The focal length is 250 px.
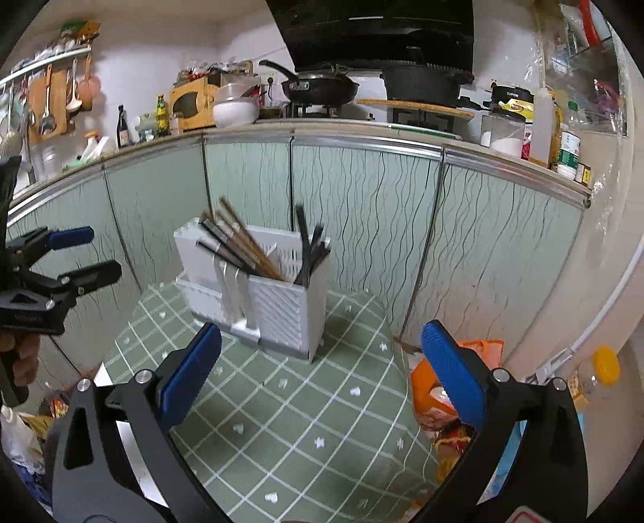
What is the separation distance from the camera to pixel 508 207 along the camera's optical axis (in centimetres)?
47.5

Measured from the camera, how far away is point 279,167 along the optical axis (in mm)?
772

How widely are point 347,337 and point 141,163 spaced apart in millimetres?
874

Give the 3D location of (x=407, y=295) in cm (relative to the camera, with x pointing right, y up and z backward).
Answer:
(28.0, -12.1, -75.4)

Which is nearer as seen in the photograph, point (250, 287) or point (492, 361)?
point (250, 287)

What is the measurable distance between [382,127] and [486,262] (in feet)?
1.52

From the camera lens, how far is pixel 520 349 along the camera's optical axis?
58.7 cm

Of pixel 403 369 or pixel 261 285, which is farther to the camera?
pixel 403 369

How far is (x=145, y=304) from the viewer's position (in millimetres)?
446

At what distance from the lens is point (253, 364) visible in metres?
0.36

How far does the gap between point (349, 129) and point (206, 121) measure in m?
0.86

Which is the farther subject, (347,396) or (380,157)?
(380,157)

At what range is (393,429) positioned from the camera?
0.27 metres

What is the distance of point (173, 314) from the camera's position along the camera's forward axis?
0.44 m

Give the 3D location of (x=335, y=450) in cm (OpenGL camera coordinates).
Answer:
(2.0, -24.9, -24.7)

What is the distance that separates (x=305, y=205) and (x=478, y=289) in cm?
60.2

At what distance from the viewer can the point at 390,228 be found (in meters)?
0.69

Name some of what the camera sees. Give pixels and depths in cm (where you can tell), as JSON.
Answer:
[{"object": "green checked cloth", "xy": [302, 402], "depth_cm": 31.1}, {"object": "white utensil holder", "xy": [281, 306], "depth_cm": 30.5}, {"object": "orange bag", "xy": [438, 386]}, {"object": "counter", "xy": [362, 137], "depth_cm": 60.2}]
